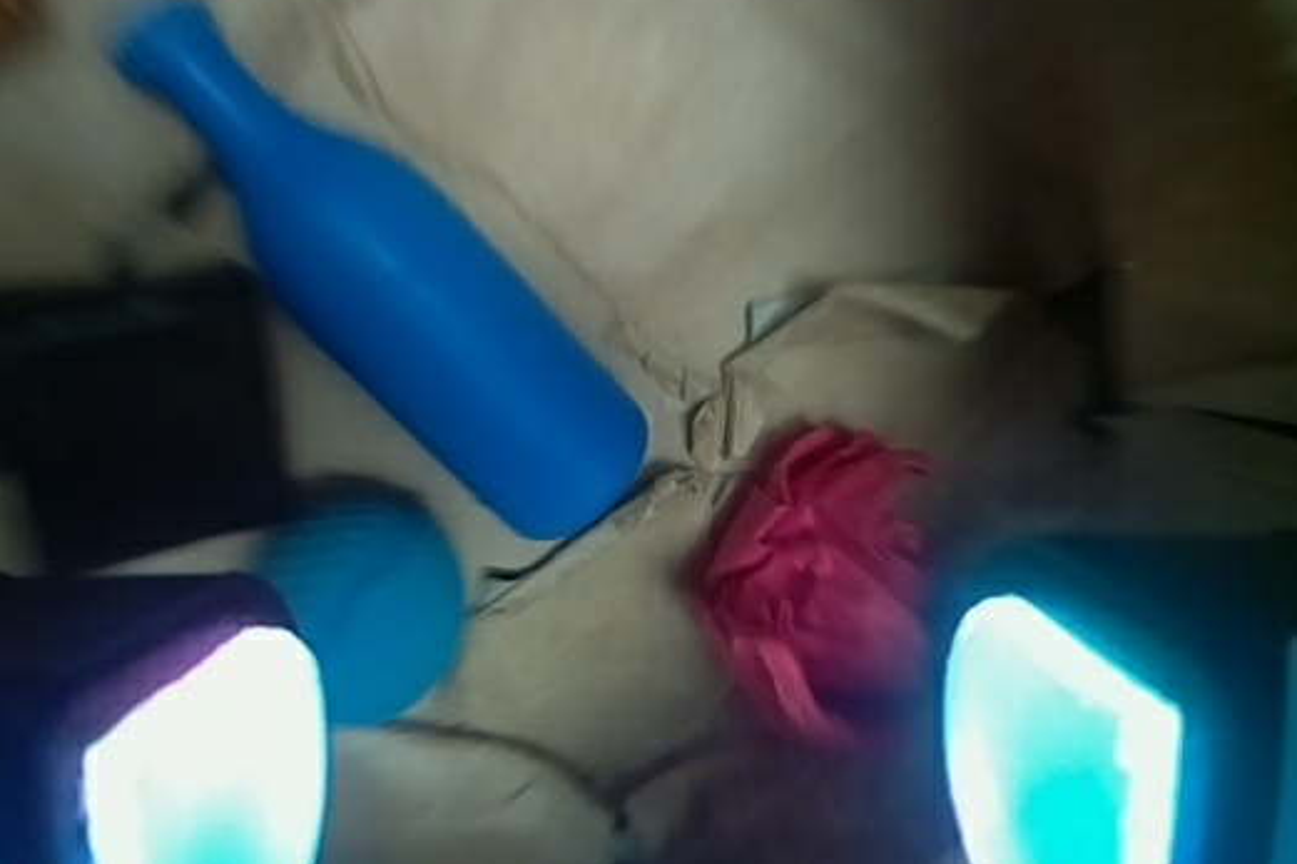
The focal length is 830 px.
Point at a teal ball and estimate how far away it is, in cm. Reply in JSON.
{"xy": [367, 596], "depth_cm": 13.8}
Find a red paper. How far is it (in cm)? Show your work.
Pixel: (815, 571)
Edge pixels: (759, 711), (875, 439)
Size in pixels = √((875 − 759)² + (711 − 439)²) = 296 px
Actual size ≈ 5.6 cm
Distance from the camera = focal length × actual size / size in pixels = 830 × 5.6 / 296 = 15.7 cm
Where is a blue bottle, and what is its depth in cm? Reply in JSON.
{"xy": [399, 312], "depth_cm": 13.3}
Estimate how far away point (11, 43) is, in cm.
12.5
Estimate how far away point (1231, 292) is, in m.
0.106
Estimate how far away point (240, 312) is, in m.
0.129
